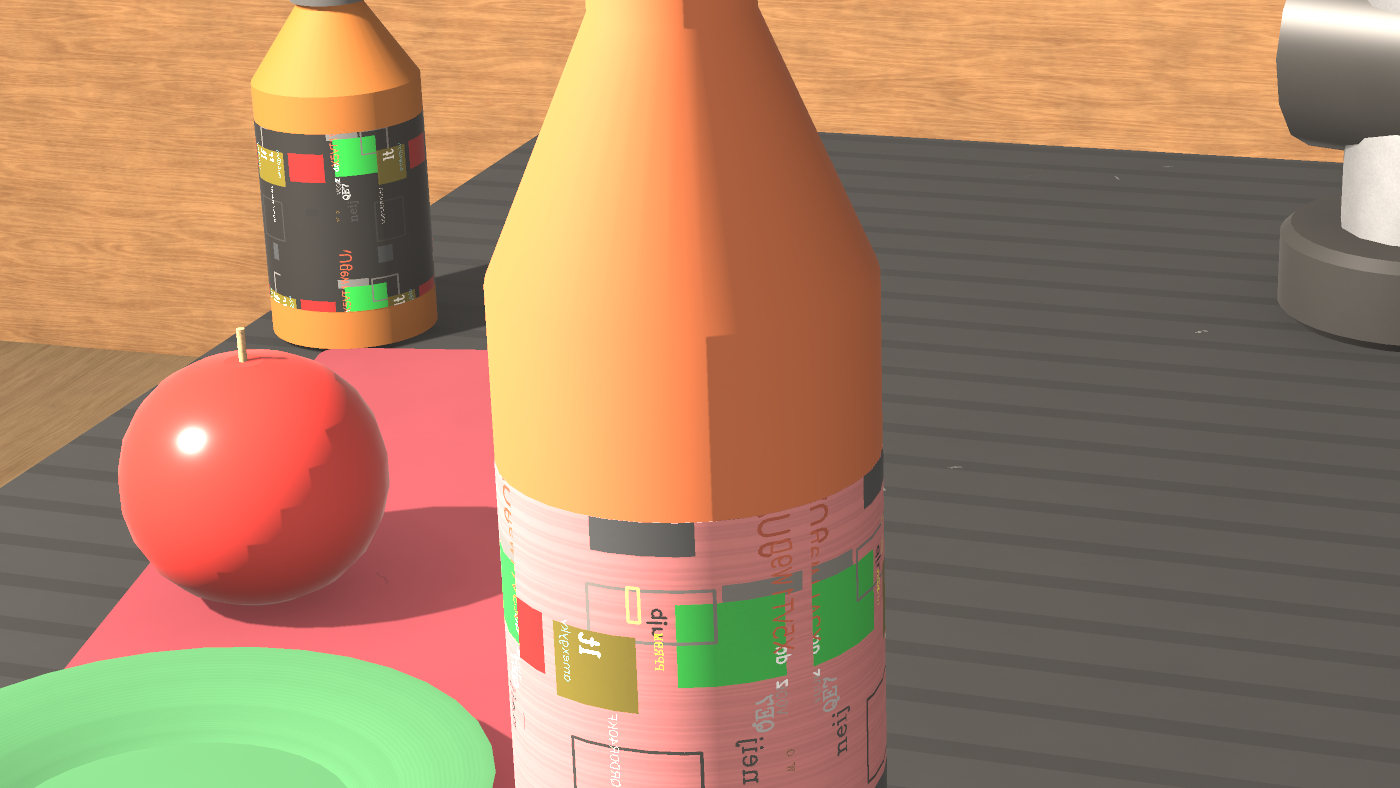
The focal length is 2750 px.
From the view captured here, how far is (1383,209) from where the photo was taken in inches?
40.46

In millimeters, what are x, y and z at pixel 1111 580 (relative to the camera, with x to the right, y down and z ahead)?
(126, 57, 840)

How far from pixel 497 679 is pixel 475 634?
0.03 m

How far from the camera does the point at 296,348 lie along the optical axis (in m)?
1.07

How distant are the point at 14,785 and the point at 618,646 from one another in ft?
0.89

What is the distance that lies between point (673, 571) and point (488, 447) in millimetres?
454

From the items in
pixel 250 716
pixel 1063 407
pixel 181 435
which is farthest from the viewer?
pixel 1063 407

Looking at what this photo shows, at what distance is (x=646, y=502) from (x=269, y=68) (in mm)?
574

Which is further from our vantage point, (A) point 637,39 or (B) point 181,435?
(B) point 181,435

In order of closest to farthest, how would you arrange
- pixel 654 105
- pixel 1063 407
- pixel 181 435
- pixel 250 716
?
1. pixel 654 105
2. pixel 250 716
3. pixel 181 435
4. pixel 1063 407

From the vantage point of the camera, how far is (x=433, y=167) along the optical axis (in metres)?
3.67

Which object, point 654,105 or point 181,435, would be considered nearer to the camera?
point 654,105

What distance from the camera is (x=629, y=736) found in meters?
0.52

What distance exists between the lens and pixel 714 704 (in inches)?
20.36

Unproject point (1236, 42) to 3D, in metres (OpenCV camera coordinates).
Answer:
(0.638, -0.418, 3.273)

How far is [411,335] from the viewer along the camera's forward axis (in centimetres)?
106.9

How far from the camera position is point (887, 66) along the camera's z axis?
3420mm

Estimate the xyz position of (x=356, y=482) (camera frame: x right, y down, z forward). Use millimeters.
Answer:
(-102, 26, 814)

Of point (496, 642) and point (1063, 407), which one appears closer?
point (496, 642)

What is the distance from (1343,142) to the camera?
1.03 m

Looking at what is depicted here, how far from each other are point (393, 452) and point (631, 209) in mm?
473

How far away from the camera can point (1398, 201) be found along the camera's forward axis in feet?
3.35

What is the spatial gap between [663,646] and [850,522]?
0.04 m
